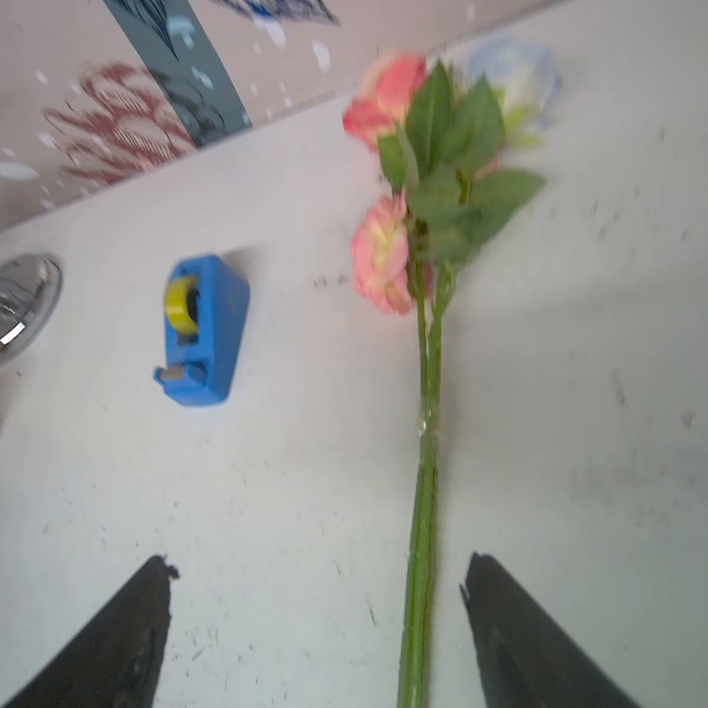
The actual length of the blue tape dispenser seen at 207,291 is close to 122 mm.
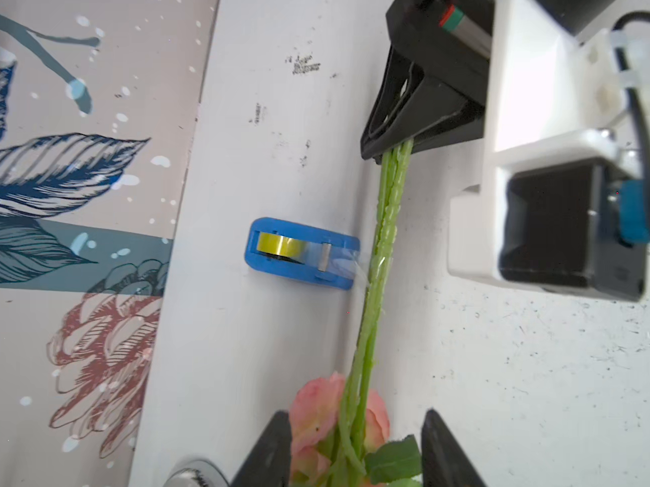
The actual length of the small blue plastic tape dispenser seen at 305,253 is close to 122 mm.
